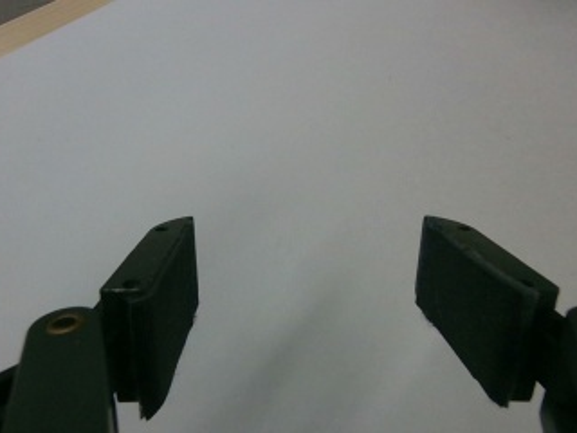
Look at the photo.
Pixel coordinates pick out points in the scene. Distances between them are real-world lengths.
Please compute the straight-line distance between pixel (170,257) and pixel (219,100).
Answer: 18.5 cm
For this image, determine the depth of pixel (170,257).
Answer: 8.0 cm
whats closer to the camera pixel (343,51) or pixel (390,403)
Answer: Pixel (390,403)
Under 40 cm from the camera, pixel (559,260)? Return a boolean.
Answer: True
Please give distance of pixel (494,85) from pixel (534,74).
Answer: 3.0 cm
